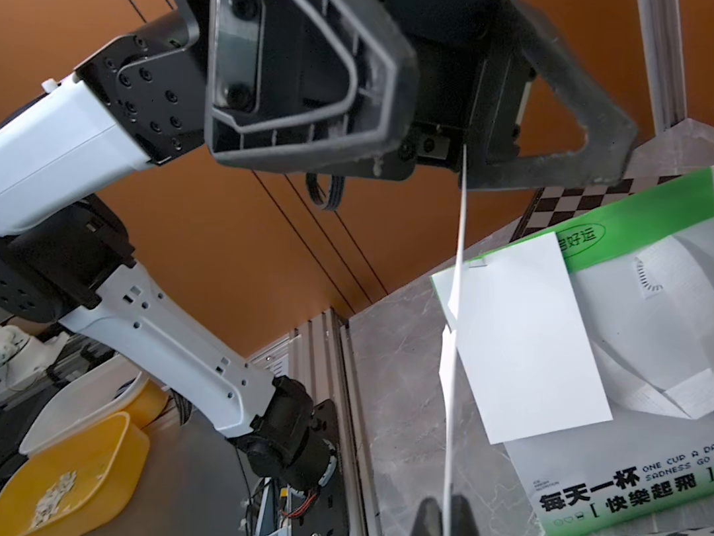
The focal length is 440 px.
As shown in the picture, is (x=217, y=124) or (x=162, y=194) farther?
(x=162, y=194)

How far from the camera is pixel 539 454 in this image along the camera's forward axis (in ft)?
1.101

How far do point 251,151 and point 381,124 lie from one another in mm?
54

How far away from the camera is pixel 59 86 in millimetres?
291

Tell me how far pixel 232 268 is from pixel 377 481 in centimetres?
42.3

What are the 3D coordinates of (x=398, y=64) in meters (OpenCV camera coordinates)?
(0.008, -0.036, 0.084)

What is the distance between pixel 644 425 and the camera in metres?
0.307

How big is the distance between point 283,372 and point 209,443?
15.0cm

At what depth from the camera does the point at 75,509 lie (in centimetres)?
73.5

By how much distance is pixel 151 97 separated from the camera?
10.02 inches

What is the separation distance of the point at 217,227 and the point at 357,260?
0.767ft

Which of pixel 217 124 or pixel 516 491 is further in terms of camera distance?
pixel 516 491

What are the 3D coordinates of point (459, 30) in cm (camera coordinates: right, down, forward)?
(3.8, -8.1, 15.8)

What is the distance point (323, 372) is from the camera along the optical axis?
0.752m

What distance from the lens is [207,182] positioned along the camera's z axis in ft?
2.418

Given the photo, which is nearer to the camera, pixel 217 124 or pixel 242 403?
pixel 217 124

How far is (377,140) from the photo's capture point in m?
0.093

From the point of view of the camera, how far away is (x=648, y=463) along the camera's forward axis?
1.060 feet

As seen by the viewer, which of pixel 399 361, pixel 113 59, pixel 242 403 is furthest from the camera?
pixel 399 361

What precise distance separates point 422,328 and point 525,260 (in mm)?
420

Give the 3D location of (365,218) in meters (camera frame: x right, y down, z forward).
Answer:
(0.022, -0.081, 0.792)

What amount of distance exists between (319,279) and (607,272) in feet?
1.999

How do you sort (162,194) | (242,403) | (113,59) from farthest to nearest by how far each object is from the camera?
(162,194), (242,403), (113,59)
